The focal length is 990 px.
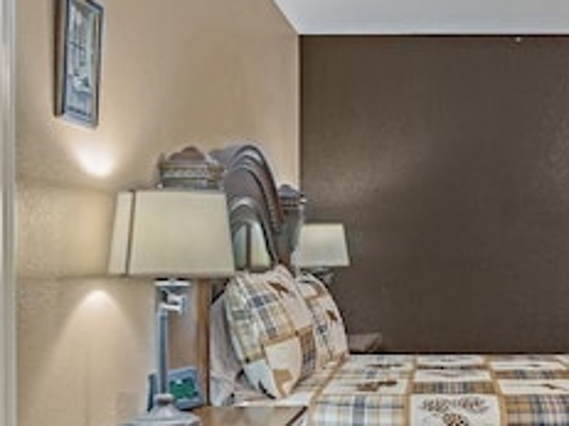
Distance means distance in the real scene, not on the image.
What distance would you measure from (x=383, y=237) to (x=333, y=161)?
0.53 metres

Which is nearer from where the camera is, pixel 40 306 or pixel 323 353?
pixel 40 306

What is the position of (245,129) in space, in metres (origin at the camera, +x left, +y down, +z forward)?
(0.16, -0.37, 4.48)

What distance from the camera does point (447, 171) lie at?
5697 millimetres

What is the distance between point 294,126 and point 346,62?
513 mm

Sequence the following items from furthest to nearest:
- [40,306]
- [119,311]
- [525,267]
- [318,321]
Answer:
1. [525,267]
2. [318,321]
3. [119,311]
4. [40,306]

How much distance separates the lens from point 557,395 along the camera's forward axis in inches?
123

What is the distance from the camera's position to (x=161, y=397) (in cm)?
254

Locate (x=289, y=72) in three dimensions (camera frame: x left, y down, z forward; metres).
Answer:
(-0.04, -0.78, 5.61)

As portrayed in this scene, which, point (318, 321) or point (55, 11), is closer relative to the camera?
point (55, 11)

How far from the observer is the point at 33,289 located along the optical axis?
227 cm

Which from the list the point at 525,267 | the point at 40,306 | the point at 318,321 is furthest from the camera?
the point at 525,267

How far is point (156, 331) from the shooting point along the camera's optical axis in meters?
2.85

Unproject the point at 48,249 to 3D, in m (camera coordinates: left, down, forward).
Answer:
(0.52, 0.09, 2.35)

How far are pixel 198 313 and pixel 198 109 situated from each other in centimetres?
103

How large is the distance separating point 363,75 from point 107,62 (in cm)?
320

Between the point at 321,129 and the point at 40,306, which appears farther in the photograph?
the point at 321,129

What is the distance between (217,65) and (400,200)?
6.62ft

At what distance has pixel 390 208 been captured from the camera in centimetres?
575

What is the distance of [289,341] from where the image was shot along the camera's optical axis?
139 inches

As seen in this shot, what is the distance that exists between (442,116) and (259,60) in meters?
1.38

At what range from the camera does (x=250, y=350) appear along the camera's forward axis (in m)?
3.29

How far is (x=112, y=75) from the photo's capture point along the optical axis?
2822mm
